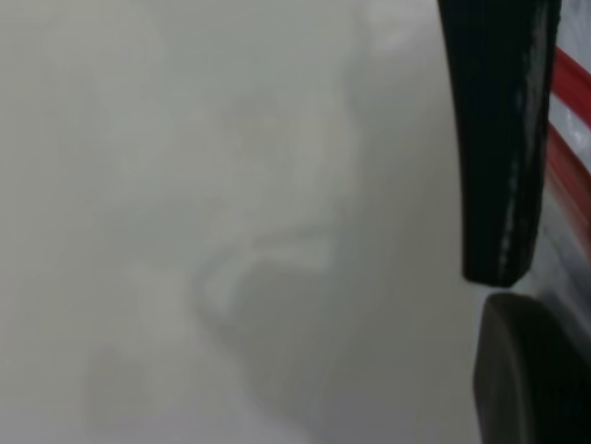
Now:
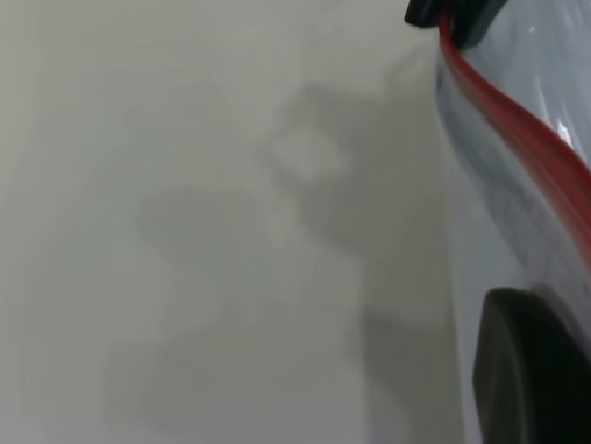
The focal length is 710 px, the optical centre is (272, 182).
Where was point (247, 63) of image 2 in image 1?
[160, 143]
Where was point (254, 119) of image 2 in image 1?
[167, 210]
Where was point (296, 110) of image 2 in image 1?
[214, 197]
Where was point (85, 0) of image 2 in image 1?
out of view
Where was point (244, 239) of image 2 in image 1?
[155, 362]
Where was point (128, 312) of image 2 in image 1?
out of view
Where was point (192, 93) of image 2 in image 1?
[98, 183]
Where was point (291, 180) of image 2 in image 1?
[208, 283]
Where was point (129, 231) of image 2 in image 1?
[20, 360]
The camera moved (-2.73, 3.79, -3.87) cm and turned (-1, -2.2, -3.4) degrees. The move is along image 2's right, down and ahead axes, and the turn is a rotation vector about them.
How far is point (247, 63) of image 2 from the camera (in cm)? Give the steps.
Same point in image 1: (160, 143)
Lens distortion: small
With the camera's turn undone = (160, 143) rotated by (1, 2.2, 3.4) degrees = (191, 125)
Parallax in y = 125 - 63 = 62 px
Pixels from centre = 125 - 182 = -57 px
Depth = (focal length * move down - pixels from centre * move ahead) / parallax = (710 * 3.79 - (-57) * (-3.87)) / 62 = (2690.9 - 220.59) / 62 = 2470.31 / 62 = 39.8 cm
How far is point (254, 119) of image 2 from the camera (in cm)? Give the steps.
Same point in image 1: (167, 210)
Lens distortion: small
With the camera's turn undone = (167, 210) rotated by (1, 2.2, 3.4) degrees = (194, 192)
Parallax in y = 192 - 119 = 73 px
Pixels from centre = 192 - 182 = 10 px
Depth = (focal length * move down - pixels from centre * move ahead) / parallax = (710 * 3.79 - 10 * (-3.87)) / 73 = (2690.9 - (-38.7)) / 73 = 2729.6 / 73 = 37.4 cm
